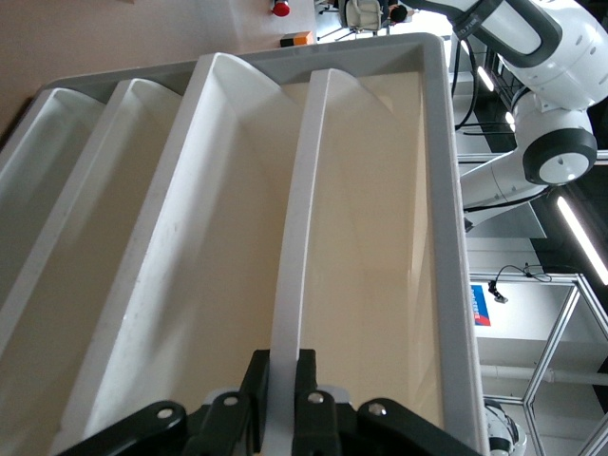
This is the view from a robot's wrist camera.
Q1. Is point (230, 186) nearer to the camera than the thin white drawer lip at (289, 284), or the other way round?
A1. the thin white drawer lip at (289, 284)

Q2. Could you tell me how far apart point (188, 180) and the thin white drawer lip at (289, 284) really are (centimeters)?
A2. 8.5 centimetres

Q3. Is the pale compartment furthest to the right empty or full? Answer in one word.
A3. Empty

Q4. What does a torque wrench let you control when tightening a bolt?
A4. The turning force applied

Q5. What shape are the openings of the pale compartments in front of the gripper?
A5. Long and rectangular

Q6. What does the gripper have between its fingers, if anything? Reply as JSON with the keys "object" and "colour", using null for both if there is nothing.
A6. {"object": "edge of a pale drawer or bin", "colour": "white"}

